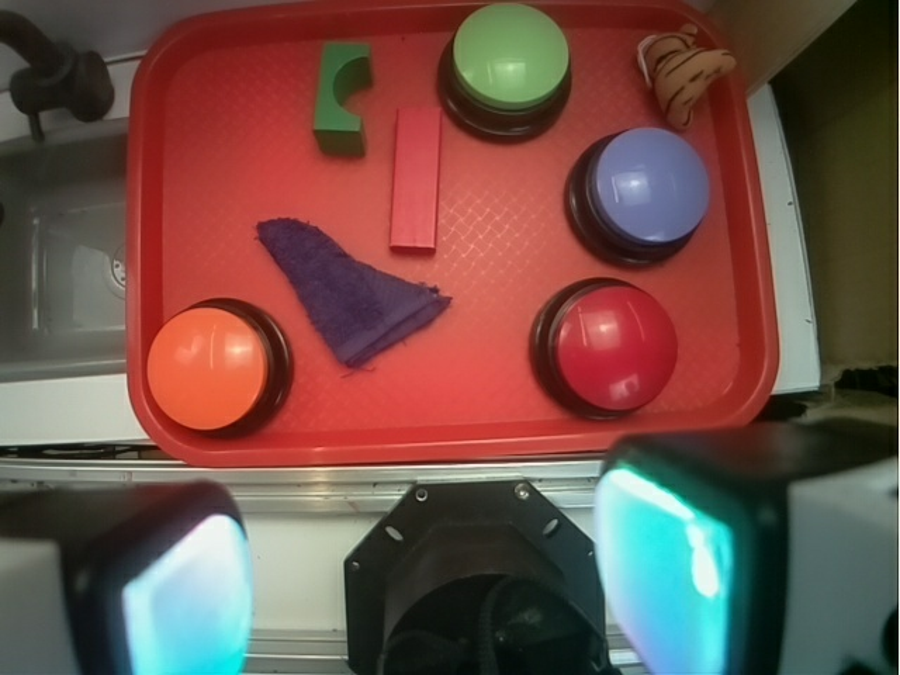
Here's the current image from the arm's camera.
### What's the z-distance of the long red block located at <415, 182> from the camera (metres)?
0.285 m

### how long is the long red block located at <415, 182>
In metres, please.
0.092 m

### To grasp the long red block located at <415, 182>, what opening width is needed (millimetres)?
27 mm

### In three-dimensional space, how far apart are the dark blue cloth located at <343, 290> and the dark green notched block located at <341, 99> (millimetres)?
125 mm

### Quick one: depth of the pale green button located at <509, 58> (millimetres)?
271 mm

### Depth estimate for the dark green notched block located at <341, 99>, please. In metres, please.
0.292 m

